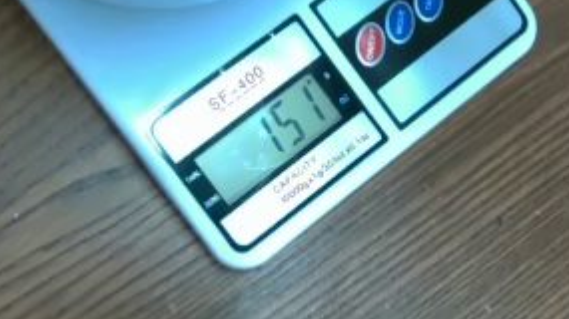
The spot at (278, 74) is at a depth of 23cm.
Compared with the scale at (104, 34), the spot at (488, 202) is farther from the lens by 3cm.
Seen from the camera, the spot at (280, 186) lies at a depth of 23cm.
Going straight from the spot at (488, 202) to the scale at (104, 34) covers 16cm.
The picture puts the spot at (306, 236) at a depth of 24cm.
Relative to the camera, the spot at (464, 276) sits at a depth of 25cm.
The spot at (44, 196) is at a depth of 23cm.
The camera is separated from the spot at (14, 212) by 22cm.
